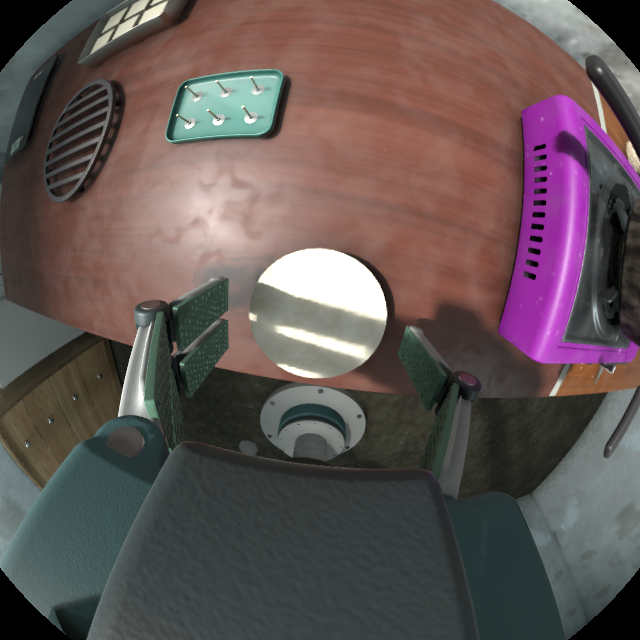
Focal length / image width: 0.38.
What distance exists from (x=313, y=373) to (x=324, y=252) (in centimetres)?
10.9

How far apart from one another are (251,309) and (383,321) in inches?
4.39

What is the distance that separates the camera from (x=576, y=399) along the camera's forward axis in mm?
1222

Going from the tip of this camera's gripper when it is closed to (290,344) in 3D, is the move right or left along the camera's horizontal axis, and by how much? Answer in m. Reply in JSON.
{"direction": "left", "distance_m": 0.022}

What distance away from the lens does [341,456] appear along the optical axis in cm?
134.7

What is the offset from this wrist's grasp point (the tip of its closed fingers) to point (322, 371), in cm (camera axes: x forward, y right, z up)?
(4.5, 0.6, -3.7)

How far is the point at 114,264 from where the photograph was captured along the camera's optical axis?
0.21 meters

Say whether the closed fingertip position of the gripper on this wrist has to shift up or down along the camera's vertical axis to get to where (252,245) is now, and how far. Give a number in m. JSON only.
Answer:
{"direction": "up", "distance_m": 0.076}

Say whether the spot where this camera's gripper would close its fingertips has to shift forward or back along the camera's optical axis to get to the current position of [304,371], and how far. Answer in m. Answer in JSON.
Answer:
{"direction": "forward", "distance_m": 0.045}

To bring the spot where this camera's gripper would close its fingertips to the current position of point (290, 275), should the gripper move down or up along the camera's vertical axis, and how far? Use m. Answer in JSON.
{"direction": "up", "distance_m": 0.045}

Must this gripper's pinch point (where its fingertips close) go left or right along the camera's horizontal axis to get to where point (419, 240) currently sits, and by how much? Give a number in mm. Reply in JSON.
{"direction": "right", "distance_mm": 92}

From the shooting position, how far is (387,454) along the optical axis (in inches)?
52.65

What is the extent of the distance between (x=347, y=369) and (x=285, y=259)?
11.1 cm

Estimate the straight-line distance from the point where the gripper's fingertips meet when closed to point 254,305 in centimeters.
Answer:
6.1

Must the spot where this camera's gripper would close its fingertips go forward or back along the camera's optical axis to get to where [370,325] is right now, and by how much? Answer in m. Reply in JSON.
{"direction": "forward", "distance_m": 0.028}

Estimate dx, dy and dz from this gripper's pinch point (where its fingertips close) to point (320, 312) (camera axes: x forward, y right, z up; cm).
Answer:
(2.8, 0.4, 1.6)

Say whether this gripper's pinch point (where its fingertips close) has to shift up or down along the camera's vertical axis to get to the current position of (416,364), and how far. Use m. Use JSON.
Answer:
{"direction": "down", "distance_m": 0.020}

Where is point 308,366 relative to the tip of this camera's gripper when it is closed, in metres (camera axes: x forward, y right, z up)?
(0.044, -0.007, -0.032)

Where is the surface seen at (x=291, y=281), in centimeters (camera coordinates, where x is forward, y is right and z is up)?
(19.2, -2.3, 3.1)

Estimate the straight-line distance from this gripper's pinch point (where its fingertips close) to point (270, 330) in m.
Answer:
0.05
